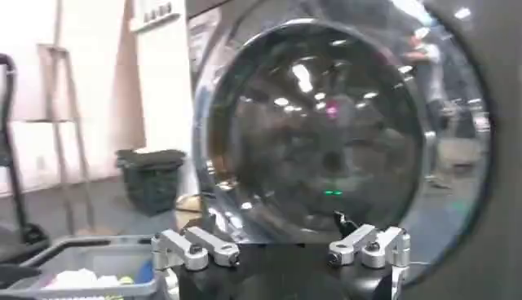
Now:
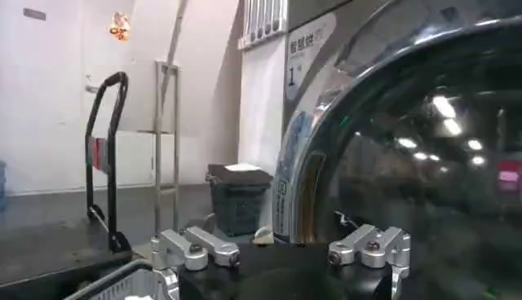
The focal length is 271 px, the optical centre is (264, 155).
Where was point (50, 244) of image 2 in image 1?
out of view
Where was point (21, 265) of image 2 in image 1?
out of view
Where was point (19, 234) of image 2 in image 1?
out of view
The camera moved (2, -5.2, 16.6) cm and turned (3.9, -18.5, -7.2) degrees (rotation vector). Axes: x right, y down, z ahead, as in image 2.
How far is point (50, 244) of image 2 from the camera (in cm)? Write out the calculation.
Match in image 1: out of view, so can't triangulate
Depth by eye ~ 104.1 cm
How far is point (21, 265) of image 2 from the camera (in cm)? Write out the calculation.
Match in image 1: out of view, so can't triangulate
Depth by eye ~ 88.4 cm
